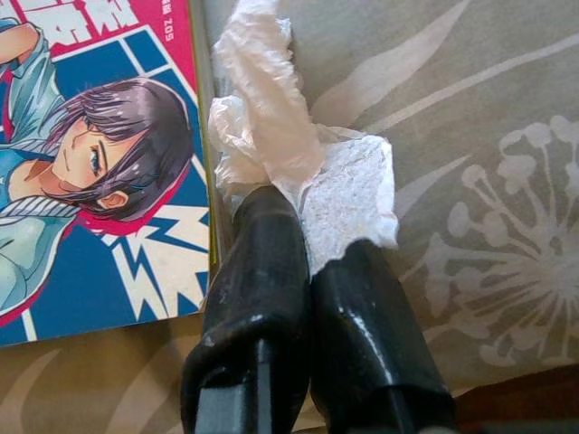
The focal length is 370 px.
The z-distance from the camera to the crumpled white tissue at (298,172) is 94 millimetres.
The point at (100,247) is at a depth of 108 millimetres.
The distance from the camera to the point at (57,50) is 129 millimetres.
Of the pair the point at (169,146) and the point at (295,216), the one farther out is the point at (169,146).
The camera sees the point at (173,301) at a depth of 97 millimetres.
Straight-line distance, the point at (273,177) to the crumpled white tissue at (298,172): 7 millimetres.
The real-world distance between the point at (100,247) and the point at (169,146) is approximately 36 millimetres.
